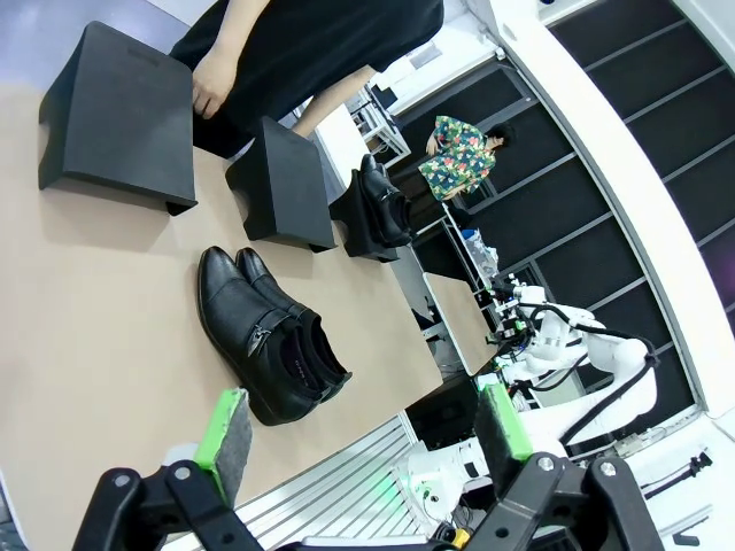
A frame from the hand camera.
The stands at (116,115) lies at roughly 0.425 metres from the camera.
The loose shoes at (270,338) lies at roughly 0.521 metres from the camera.
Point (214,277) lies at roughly 0.552 metres from the camera.
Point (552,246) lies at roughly 4.676 metres from the camera.
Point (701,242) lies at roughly 3.555 metres from the camera.
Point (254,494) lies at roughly 0.460 metres from the camera.
